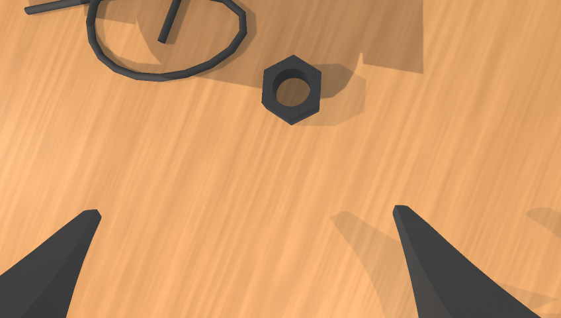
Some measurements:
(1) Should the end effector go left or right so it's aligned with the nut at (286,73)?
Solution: right
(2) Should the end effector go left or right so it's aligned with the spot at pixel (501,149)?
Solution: right
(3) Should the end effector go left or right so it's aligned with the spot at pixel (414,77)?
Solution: right
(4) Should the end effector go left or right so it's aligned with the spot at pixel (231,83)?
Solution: left
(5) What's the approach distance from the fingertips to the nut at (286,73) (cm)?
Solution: 6.8
